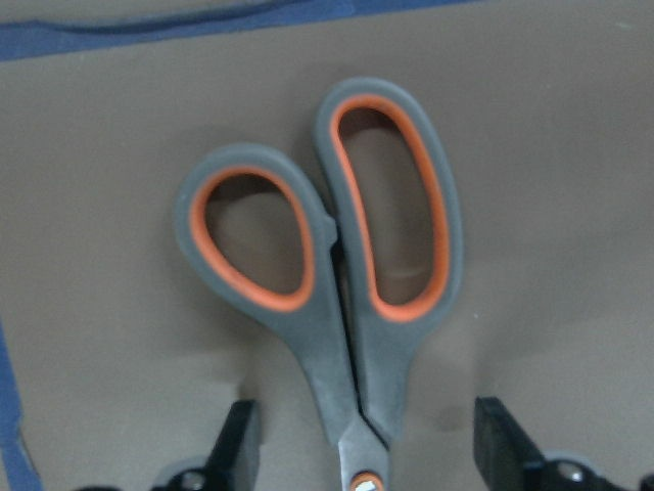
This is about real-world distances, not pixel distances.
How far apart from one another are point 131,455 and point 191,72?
118 millimetres

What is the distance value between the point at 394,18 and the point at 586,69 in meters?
0.058

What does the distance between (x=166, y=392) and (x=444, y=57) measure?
5.11 inches

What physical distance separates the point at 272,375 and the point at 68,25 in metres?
0.115

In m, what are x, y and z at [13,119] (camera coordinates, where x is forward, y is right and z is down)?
(0.131, -0.087, -0.036)

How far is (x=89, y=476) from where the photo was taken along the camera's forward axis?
149 mm

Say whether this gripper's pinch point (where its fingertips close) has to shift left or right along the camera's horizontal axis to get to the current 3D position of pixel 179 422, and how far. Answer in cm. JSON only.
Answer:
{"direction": "left", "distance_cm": 5.9}

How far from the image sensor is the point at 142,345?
0.144 meters

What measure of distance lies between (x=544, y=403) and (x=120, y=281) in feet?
0.456

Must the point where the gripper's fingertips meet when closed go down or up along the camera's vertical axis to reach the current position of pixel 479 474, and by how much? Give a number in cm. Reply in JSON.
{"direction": "down", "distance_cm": 1.9}

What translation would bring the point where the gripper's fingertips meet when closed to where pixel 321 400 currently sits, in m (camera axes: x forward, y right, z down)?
(-0.014, -0.014, -0.010)

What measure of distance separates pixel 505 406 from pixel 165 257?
117 millimetres

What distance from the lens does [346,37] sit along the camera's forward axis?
0.133 metres

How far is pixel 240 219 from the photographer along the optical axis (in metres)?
0.140

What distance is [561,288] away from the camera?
5.86 inches

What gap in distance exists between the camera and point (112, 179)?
0.444 feet

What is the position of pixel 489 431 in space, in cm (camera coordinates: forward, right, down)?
(13.6, 4.6, 5.3)

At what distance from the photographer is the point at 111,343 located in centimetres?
14.3

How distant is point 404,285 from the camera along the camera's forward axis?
14.6cm

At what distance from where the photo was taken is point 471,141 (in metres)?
0.140

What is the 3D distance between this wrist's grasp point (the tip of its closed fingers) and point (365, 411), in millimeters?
17

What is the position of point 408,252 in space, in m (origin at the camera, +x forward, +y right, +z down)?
(0.144, 0.024, 0.002)
